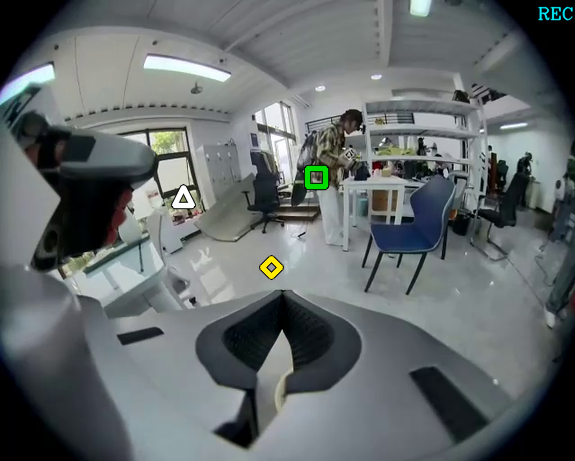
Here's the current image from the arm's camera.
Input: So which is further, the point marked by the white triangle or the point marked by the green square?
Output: The point marked by the white triangle
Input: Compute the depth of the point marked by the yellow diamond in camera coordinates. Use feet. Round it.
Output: ~5 feet
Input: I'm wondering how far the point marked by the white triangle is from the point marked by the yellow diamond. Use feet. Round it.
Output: ~10 feet
